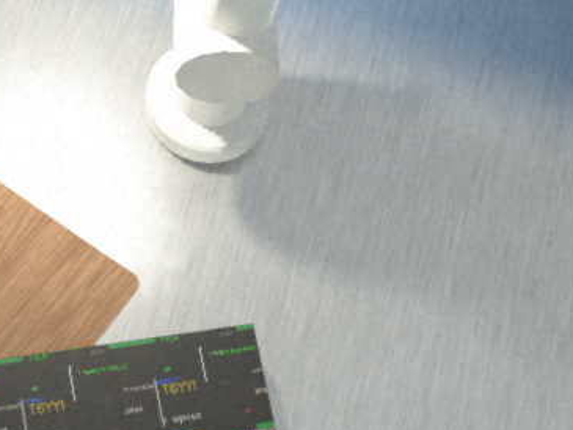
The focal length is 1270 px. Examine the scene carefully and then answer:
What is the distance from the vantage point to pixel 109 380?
4.129ft

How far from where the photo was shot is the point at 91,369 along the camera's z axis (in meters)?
1.260

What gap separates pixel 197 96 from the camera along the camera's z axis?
52.12 inches

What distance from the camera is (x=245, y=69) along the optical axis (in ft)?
4.193

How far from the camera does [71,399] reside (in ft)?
4.079
